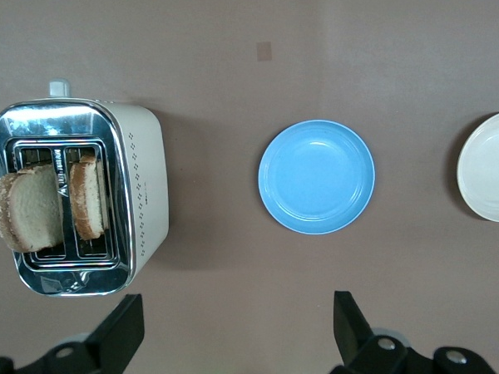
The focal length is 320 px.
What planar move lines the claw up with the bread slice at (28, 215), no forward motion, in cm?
left by 25.8, up by 0.1
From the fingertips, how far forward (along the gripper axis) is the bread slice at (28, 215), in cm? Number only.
20.4
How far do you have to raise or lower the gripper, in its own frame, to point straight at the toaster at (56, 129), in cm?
up by 10.0
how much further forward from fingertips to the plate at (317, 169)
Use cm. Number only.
40.1
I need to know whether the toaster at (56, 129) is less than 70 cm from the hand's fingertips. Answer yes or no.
yes
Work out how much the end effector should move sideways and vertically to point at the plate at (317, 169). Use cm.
right by 10.7, up by 4.2
